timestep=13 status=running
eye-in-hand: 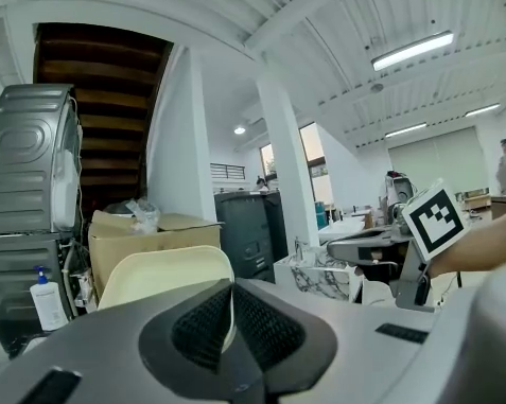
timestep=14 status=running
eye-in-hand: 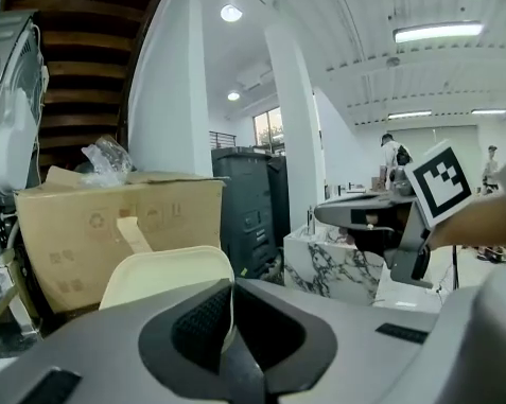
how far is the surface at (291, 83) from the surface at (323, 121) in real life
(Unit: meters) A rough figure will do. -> 5.0 m
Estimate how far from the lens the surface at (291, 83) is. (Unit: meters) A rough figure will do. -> 1.1 m
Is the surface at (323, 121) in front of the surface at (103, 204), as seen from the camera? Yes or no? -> no
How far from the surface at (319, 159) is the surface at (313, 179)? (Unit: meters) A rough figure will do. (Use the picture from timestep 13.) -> 0.8 m
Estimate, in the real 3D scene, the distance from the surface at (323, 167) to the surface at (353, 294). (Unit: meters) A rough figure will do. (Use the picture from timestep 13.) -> 5.7 m
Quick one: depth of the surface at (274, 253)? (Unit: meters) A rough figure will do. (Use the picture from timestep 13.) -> 1.6 m
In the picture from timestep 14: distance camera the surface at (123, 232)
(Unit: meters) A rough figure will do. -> 0.2 m
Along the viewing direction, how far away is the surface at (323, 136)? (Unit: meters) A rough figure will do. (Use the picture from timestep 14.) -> 5.4 m
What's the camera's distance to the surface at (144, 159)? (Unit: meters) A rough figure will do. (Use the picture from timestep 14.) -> 1.2 m
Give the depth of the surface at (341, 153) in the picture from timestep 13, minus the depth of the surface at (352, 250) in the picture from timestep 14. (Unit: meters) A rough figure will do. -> 4.7 m
